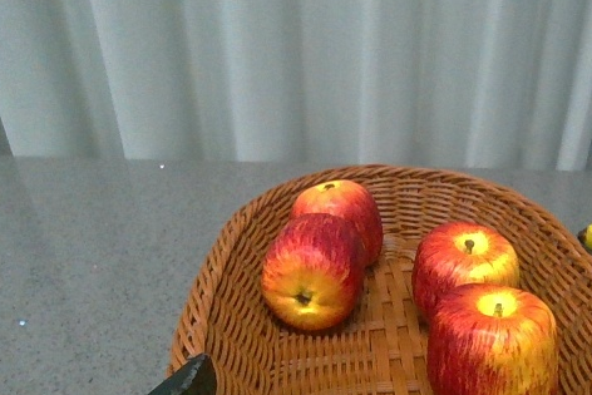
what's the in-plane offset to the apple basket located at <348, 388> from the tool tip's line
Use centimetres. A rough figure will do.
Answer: 2 centimetres to the left and 14 centimetres down in the gripper's frame.
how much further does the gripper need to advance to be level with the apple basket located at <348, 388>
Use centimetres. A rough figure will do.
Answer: Around 13 centimetres forward.
